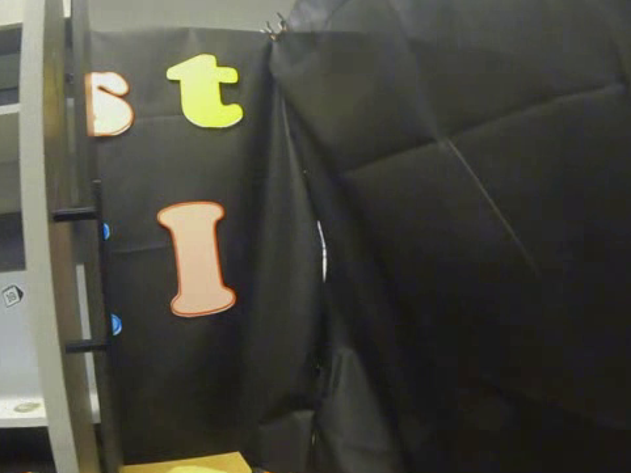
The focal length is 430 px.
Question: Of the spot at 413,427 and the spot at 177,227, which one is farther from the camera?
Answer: The spot at 177,227.

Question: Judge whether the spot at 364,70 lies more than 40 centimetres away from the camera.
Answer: Yes.

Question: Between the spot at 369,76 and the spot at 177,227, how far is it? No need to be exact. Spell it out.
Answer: Sixty-three centimetres.

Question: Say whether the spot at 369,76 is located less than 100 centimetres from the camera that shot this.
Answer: Yes.

